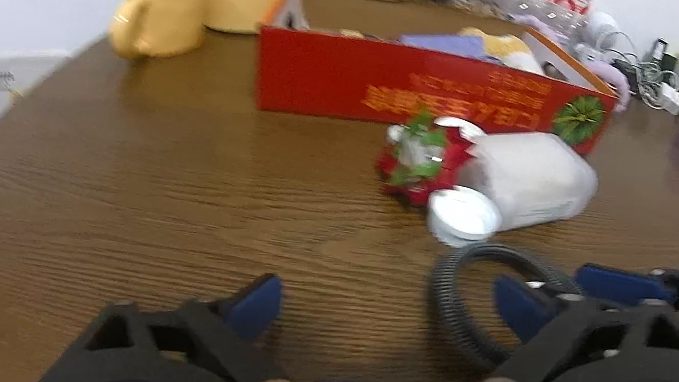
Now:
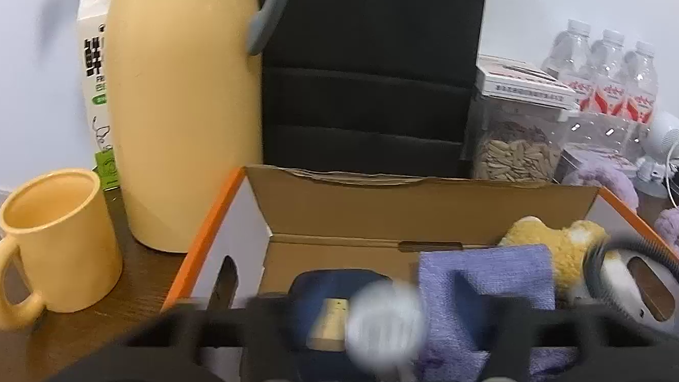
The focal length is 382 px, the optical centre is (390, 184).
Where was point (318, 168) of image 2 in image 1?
hidden
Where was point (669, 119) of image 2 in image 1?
[606, 18]
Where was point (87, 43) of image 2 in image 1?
out of view
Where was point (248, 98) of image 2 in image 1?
out of view
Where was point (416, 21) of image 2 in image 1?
out of view
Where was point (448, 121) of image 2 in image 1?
out of view
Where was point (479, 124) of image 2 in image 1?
out of view
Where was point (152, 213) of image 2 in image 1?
[231, 4]
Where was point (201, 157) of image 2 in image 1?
out of view
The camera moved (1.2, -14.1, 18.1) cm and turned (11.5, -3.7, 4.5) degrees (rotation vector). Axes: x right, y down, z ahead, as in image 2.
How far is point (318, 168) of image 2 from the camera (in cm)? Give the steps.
Match in image 1: hidden, so can't triangulate
Estimated depth ~ 41.9 cm
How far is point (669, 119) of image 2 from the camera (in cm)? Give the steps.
Match in image 1: (606, 18)
Lens distortion: too large to triangulate
Estimated depth ~ 47.6 cm
